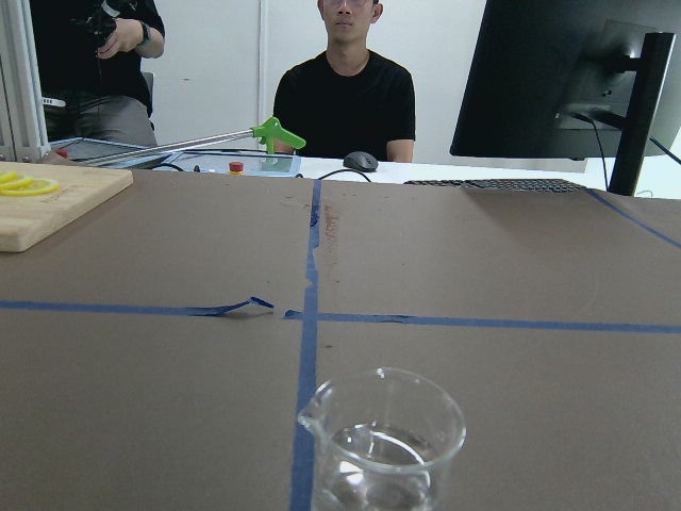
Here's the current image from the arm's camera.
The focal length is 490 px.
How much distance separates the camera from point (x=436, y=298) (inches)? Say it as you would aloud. fifteen inches
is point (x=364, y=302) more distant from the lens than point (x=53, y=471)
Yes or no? yes
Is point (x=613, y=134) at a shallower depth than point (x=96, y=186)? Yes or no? no
